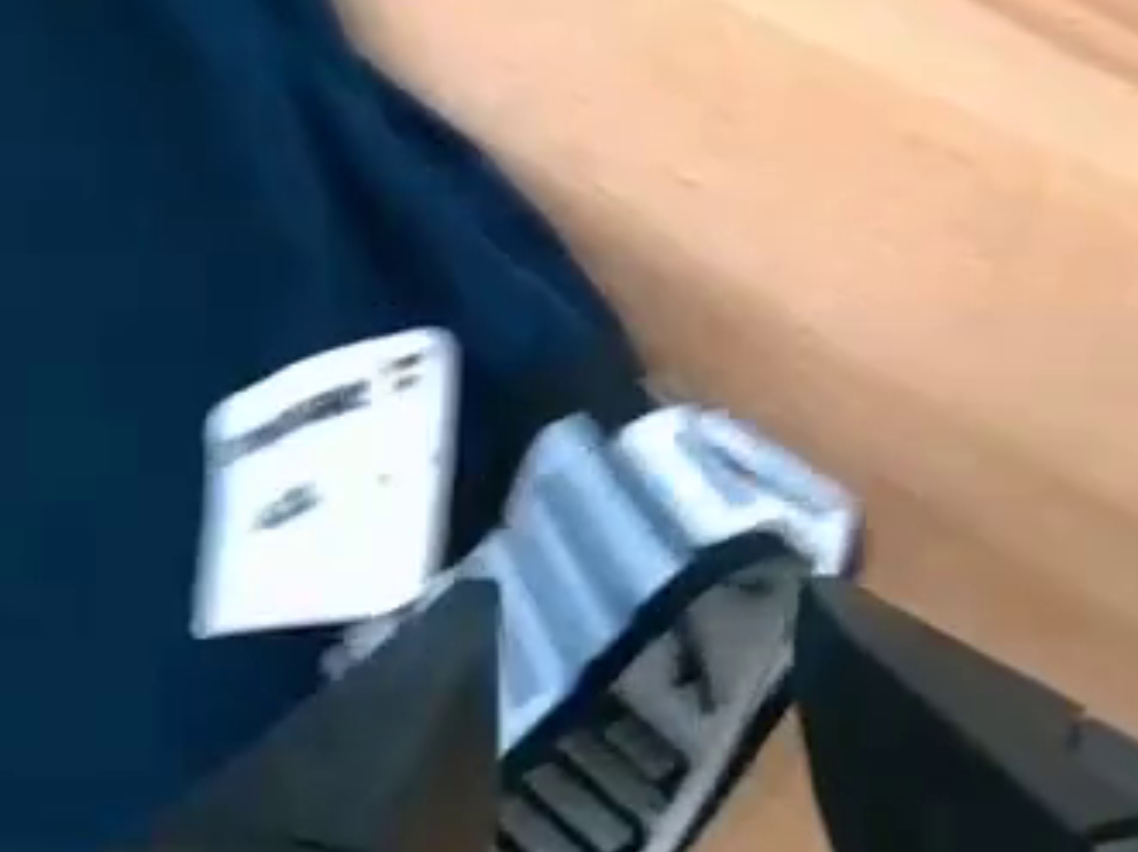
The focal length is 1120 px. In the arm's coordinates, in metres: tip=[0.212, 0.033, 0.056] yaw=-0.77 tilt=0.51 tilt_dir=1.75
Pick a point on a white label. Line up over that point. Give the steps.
White label: pixel (324, 468)
Where the gripper would land: (724, 580)
Offset right in the image ≈ -0.078 m
Offset up in the image ≈ 0.008 m
Image right, in the arm's axes = (cos(yaw), sin(yaw)) = (cos(-0.77), sin(-0.77)) = (0.718, -0.696)
Image up, in the arm's axes = (-sin(yaw), cos(yaw)) = (0.696, 0.718)
Move = offset right * image right + offset up * image up = -0.078 * (0.718, -0.696) + 0.008 * (0.696, 0.718) = (-0.050, 0.060) m
Target = tip + move = (0.212, 0.033) + (-0.050, 0.060) = (0.162, 0.093) m
Length of the move = sqrt((-0.050)^2 + 0.060^2) = 0.078 m
Lined up already (within 0.02 m)? 0.078 >= 0.02, so no
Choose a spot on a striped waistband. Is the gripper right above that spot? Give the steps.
Striped waistband: pixel (624, 554)
Where the gripper would land: (724, 580)
Offset right in the image ≈ -0.013 m
Offset up in the image ≈ 0.002 m
Image right, in the arm's axes = (cos(yaw), sin(yaw)) = (cos(-0.77), sin(-0.77)) = (0.718, -0.696)
Image up, in the arm's axes = (-sin(yaw), cos(yaw)) = (0.696, 0.718)
Move = offset right * image right + offset up * image up = -0.013 * (0.718, -0.696) + 0.002 * (0.696, 0.718) = (-0.008, 0.010) m
Target = tip + move = (0.212, 0.033) + (-0.008, 0.010) = (0.204, 0.043) m
Length of the move = sqrt((-0.008)^2 + 0.010^2) = 0.013 m
Lined up (within 0.02 m)? 0.013 < 0.02, so yes
